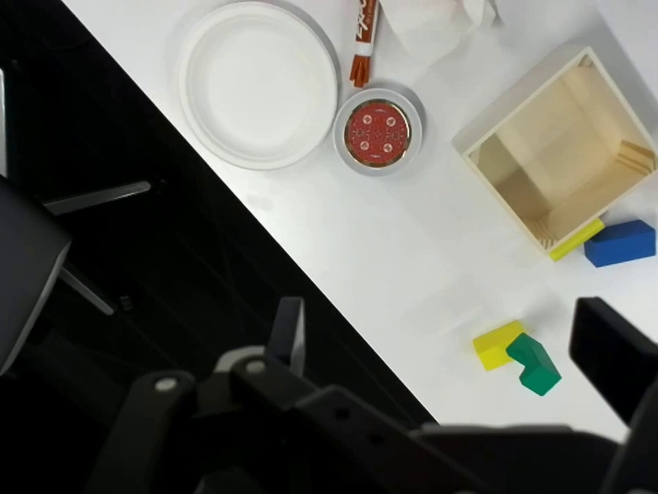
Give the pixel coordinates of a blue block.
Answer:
[619, 243]

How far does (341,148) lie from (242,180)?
10.8 cm

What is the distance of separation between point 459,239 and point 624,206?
17.1cm

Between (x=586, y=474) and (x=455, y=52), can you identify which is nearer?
(x=586, y=474)

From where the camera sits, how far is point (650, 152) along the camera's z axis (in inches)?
17.17

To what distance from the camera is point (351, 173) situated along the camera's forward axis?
51.4 centimetres

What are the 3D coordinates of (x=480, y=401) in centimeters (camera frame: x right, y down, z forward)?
(18.9, 19.2, 61.8)

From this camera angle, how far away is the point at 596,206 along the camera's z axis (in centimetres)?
46.5

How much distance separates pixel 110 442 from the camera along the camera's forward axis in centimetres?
9.1

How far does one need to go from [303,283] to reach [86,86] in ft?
2.369

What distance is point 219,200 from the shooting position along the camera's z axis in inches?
51.47

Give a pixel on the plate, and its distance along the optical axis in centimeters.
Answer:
(259, 85), 48.4 centimeters

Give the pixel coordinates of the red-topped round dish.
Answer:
[379, 132]

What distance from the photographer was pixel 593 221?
495mm

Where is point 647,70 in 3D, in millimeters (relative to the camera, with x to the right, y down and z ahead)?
(296, -164, 460)

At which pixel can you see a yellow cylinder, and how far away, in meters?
(578, 239), 0.504 meters

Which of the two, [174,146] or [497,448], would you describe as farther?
[174,146]

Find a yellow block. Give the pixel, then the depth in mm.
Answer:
[494,343], 563 mm

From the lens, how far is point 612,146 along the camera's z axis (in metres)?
0.487

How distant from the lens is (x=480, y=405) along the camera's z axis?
621 millimetres

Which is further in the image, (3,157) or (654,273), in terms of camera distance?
(3,157)

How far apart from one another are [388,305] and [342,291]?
0.183 feet
